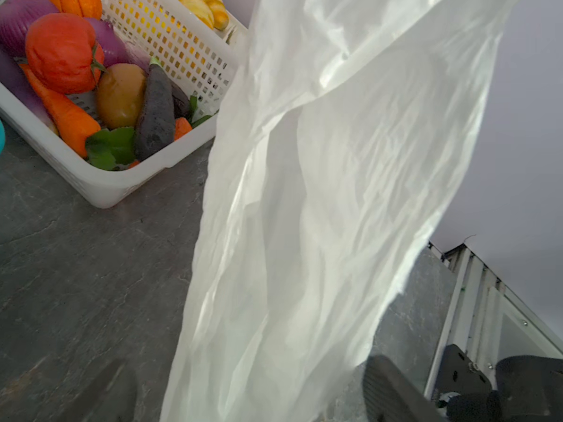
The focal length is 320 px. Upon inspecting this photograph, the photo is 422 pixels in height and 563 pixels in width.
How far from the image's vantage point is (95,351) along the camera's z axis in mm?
258

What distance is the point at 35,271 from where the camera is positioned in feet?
0.86

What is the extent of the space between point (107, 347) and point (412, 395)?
0.27 meters

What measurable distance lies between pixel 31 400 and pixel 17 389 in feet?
0.04

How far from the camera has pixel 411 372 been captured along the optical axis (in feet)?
1.40

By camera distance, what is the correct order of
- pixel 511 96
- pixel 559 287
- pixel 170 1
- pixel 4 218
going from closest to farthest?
pixel 4 218 → pixel 170 1 → pixel 511 96 → pixel 559 287

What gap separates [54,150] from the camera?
0.22 m

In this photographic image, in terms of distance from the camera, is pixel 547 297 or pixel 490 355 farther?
pixel 547 297

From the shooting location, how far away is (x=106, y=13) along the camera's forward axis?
425 mm

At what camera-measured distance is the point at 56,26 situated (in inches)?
10.95

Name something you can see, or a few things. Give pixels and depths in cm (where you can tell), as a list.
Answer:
- purple onion (20,20)
- red tomato (62,52): 27.9 cm
- film (350,163)
- dark eggplant (154,113): 32.5 cm

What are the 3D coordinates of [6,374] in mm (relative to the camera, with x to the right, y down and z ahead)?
(-208, 116, 221)

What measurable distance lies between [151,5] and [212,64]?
0.376ft

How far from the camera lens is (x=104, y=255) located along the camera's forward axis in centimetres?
29.8

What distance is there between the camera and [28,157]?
1.000ft

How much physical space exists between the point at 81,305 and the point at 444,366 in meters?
0.44

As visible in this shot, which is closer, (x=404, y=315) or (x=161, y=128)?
(x=161, y=128)

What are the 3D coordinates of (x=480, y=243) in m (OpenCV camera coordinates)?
(0.353, 0.053, 0.628)
